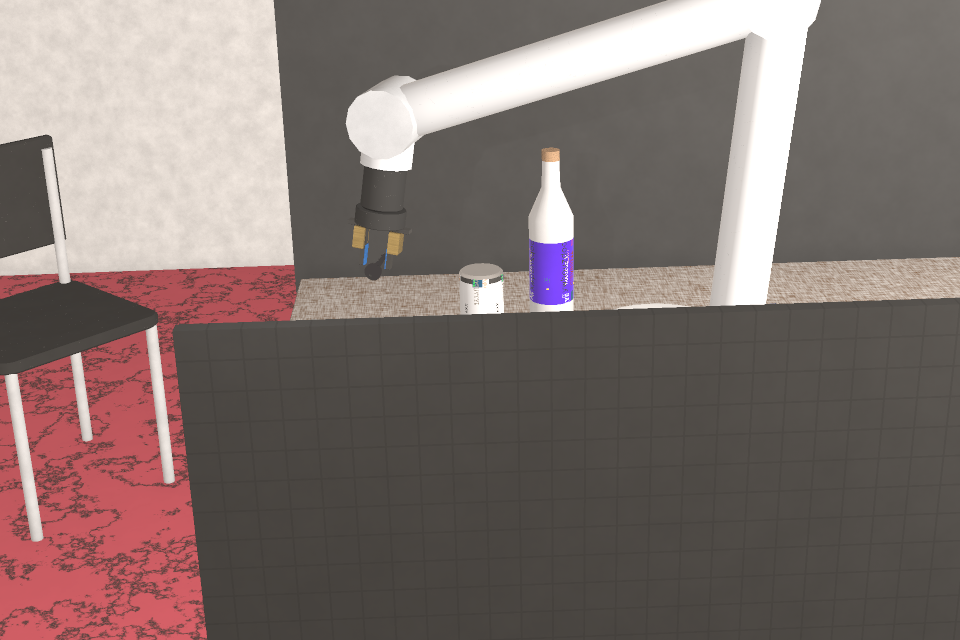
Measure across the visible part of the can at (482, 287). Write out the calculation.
True size: about 7.0 cm
Edge pixels: (460, 289), (502, 287)
Size in pixels = sqrt((502 - 460)^2 + (289 - 287)^2) = 42 px
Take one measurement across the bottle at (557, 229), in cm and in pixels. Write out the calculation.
True size: about 7.4 cm
Edge pixels: (529, 229), (573, 229)
Size in pixels = 573 - 529 = 44 px
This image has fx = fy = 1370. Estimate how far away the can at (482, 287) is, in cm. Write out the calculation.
Depth = focal length * true size / size in pixels = 1370 * 7.0 / 42 = 228.3 cm
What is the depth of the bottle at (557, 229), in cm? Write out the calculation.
Depth = focal length * true size / size in pixels = 1370 * 7.4 / 44 = 230.4 cm
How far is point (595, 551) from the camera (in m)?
1.55
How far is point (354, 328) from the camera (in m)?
1.44
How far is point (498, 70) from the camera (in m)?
1.84
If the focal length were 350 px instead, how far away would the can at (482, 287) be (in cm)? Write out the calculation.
Depth = focal length * true size / size in pixels = 350 * 7.0 / 42 = 58.3 cm
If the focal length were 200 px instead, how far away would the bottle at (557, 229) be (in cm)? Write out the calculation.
Depth = focal length * true size / size in pixels = 200 * 7.4 / 44 = 33.6 cm
